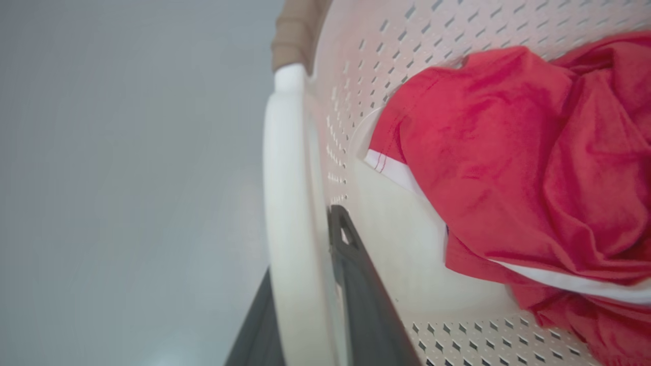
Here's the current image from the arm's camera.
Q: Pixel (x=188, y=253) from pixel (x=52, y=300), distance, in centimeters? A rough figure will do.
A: I'd say 20 cm.
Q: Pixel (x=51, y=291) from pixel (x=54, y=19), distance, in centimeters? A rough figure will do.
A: I'd say 35 cm.
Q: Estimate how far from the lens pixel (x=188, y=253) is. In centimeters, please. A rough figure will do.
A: Its depth is about 24 cm.
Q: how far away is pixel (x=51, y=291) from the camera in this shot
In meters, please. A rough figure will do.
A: 0.27 m or so.
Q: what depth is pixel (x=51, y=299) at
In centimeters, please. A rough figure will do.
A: The camera is 27 cm from pixel (x=51, y=299).
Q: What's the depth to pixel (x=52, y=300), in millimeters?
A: That's 271 mm.
